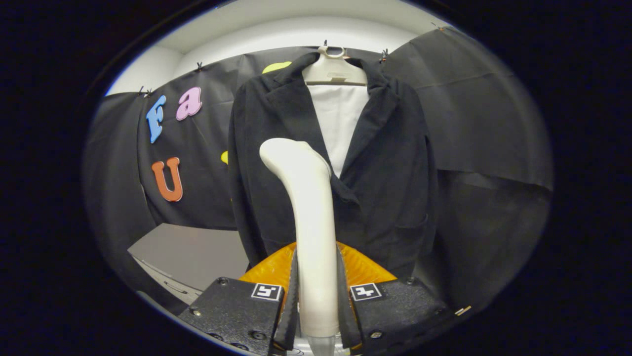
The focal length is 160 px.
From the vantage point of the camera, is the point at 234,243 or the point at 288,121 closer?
the point at 288,121

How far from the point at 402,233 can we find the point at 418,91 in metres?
0.647

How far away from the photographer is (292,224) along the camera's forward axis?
0.244 meters

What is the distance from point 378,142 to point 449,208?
0.479m

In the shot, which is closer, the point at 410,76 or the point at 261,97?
the point at 261,97

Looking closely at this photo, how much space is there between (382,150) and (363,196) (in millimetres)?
96

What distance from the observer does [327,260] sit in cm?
10.2

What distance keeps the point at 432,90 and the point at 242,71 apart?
889 millimetres

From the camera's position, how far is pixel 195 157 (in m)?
0.624

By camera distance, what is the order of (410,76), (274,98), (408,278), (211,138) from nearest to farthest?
1. (408,278)
2. (274,98)
3. (410,76)
4. (211,138)

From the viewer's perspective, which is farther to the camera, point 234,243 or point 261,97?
point 234,243

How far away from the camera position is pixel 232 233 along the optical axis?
44.3 centimetres

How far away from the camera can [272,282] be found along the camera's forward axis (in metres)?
0.073

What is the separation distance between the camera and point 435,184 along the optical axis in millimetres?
294

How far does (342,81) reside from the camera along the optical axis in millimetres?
252

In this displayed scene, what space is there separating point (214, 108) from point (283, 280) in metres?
0.863

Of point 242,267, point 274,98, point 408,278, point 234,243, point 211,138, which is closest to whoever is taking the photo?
point 408,278

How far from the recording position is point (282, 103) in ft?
0.726

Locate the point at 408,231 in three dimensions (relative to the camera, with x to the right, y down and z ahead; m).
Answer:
(0.179, 0.118, 0.275)

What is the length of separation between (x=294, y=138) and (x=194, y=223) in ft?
3.132

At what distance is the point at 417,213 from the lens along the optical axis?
0.275 meters

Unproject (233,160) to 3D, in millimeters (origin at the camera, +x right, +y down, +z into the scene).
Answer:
(-160, -43, 260)

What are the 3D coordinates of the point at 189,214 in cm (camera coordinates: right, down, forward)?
(-78.5, 23.0, 68.8)
